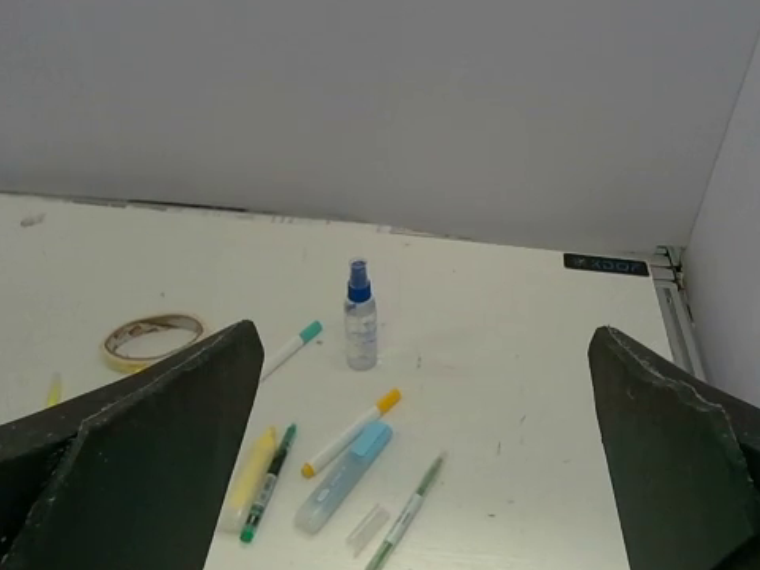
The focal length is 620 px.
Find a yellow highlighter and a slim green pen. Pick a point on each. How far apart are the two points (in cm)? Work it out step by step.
Yellow highlighter: at (391, 398), depth ≈ 61.4 cm
Slim green pen: at (265, 496), depth ≈ 52.3 cm
Gap across the image ≈ 11.8 cm
Depth gap = 61.4 - 52.3 = 9.1 cm
Distance = √(gap across the image² + depth gap²) = √(11.8² + 9.1²) = 14.9 cm
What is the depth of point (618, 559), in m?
0.501
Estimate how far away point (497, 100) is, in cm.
75.8
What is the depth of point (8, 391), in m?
0.604
